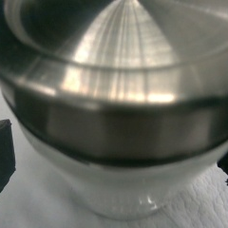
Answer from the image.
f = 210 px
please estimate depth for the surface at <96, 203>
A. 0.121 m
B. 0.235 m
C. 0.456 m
A
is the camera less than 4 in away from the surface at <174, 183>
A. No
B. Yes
A
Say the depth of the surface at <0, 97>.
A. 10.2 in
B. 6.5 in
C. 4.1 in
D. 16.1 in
B
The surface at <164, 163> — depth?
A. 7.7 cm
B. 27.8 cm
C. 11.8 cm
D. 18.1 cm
C
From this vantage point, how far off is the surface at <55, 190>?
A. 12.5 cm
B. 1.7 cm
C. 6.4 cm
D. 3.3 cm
A
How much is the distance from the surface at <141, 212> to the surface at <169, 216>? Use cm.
1.5 cm
